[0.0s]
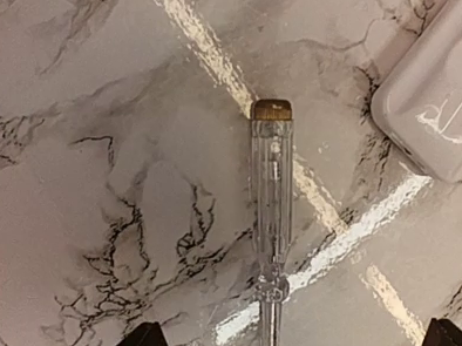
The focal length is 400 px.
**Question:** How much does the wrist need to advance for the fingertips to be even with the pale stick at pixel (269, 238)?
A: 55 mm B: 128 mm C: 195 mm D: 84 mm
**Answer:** A

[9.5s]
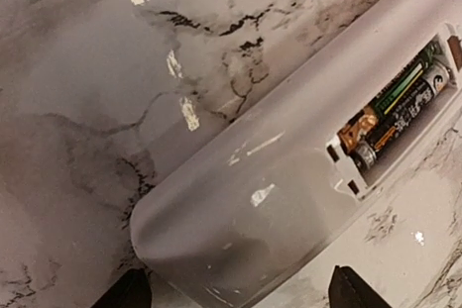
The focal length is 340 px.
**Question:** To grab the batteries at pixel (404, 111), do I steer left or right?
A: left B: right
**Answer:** B

